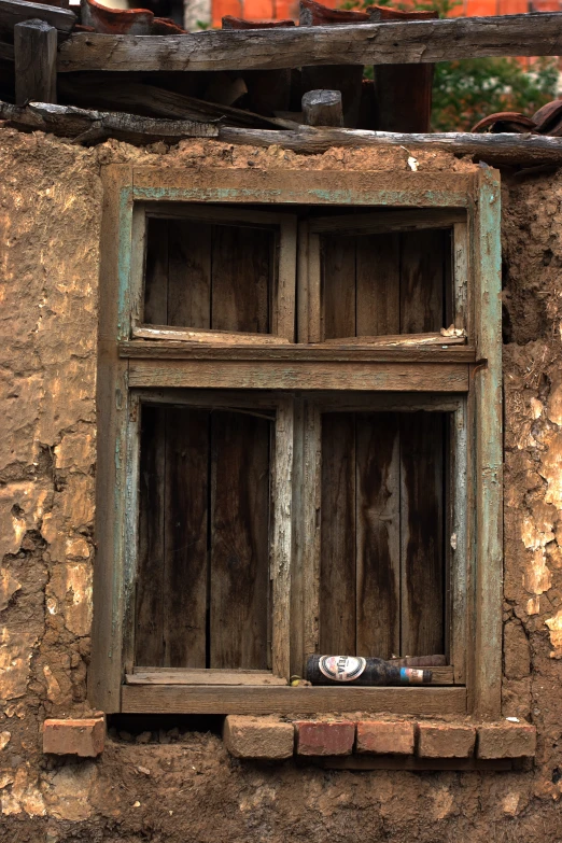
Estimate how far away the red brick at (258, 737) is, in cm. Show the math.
Endpoints: (223, 737), (294, 737)
Actual span: about 23.2 cm
Span in the image = 294 - 223 = 71 px
Focal length: about 1090 px
Depth = focal length * actual span / span in the image = 1090 * 23.2 / 71 = 356.2 cm
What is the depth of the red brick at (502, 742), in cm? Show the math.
Endpoints: (476, 741), (536, 741)
Actual span: about 19.6 cm
Span in the image = 536 - 476 = 60 px
Depth = focal length * actual span / span in the image = 1090 * 19.6 / 60 = 356.1 cm
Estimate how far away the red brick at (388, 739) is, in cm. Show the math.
Endpoints: (356, 737), (414, 738)
Actual span: about 19.0 cm
Span in the image = sqrt((414 - 356)^2 + (738 - 737)^2) = 58 px
Depth = focal length * actual span / span in the image = 1090 * 19.0 / 58 = 357.1 cm
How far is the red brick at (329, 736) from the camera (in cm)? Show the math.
Endpoints: (296, 739), (354, 738)
Actual span: about 19.1 cm
Span in the image = sqrt((354 - 296)^2 + (739 - 738)^2) = 58 px
Depth = focal length * actual span / span in the image = 1090 * 19.1 / 58 = 358.9 cm
